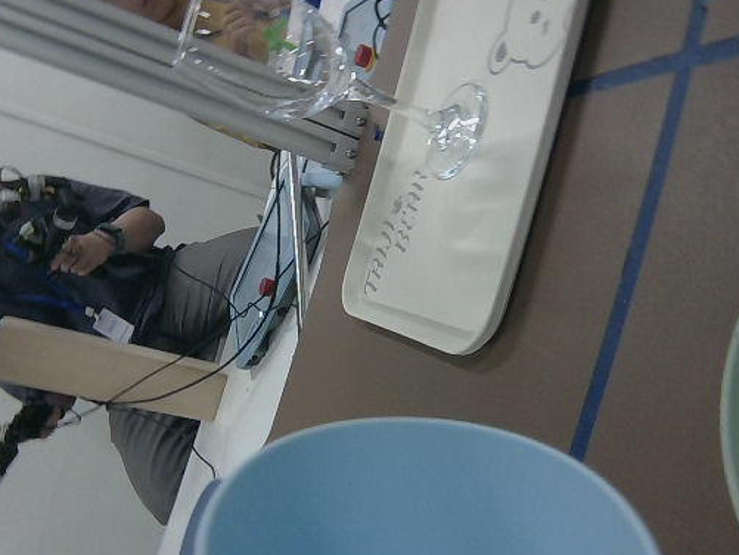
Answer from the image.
range to pixel [165, 288]	61.4 inches
more distant of pixel [635, 477] / pixel [580, 231]	Pixel [580, 231]
relative depth pixel [338, 62] wrt pixel [705, 301]	6.2 inches
camera-to-pixel [508, 104] distance	17.5 inches
